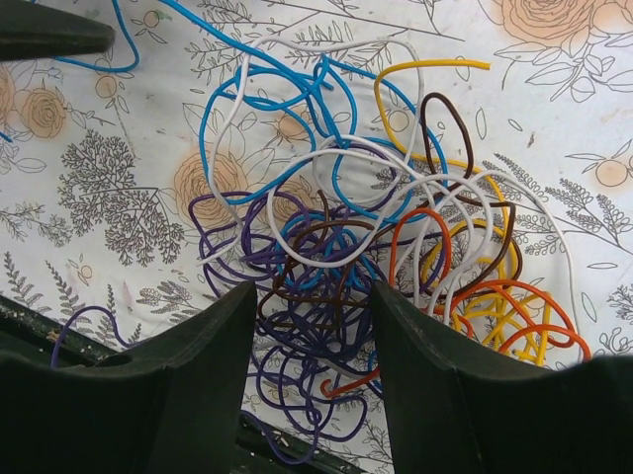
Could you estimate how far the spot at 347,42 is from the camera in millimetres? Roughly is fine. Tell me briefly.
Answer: Roughly 172 millimeters.
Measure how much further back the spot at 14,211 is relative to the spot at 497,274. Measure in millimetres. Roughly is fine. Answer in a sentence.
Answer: It's 53 millimeters deeper.
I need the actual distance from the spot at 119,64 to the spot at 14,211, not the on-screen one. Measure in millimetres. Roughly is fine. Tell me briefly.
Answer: Best guess: 109 millimeters.
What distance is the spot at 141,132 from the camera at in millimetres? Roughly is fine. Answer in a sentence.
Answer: The depth is 199 millimeters.
